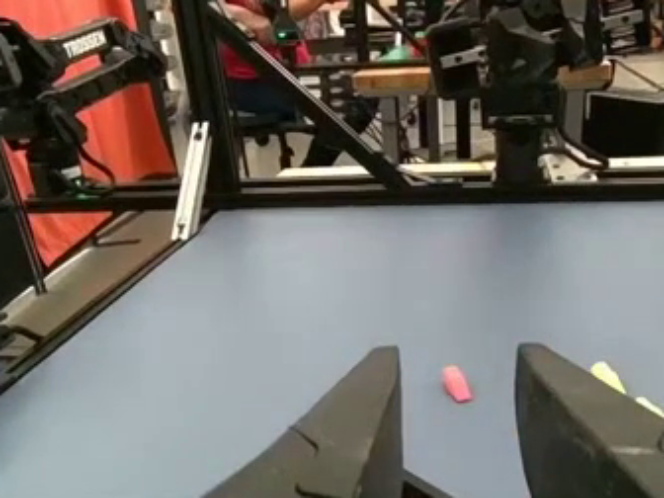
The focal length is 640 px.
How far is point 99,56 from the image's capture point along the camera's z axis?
930 mm

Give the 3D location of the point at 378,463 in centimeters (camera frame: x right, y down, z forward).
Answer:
(0.5, 2.4, 7.1)

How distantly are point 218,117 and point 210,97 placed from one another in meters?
0.026

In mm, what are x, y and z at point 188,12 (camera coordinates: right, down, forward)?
(-166, -277, 787)

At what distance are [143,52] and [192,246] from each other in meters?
0.382

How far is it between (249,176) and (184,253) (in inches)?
10.55

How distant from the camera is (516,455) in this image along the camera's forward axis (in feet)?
1.104

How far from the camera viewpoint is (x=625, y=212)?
2.218 ft

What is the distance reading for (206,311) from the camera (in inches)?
22.39

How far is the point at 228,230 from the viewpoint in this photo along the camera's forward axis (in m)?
0.776

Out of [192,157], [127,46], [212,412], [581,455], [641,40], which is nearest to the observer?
[581,455]

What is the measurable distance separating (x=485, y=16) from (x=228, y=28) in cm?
36.8

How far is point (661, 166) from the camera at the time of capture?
2.402 ft

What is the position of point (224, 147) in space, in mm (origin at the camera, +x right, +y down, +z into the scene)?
(-135, -130, 848)

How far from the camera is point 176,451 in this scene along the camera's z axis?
1.253 feet

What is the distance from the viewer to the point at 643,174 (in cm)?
73.1

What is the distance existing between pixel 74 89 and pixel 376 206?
409mm

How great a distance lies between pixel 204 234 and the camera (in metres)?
0.778

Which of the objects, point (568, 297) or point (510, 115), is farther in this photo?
point (510, 115)

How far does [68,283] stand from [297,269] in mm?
228

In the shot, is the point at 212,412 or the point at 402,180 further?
the point at 402,180

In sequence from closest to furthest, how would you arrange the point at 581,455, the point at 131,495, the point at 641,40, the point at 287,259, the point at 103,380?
1. the point at 581,455
2. the point at 131,495
3. the point at 103,380
4. the point at 641,40
5. the point at 287,259

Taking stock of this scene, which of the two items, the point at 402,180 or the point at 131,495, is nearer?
the point at 131,495
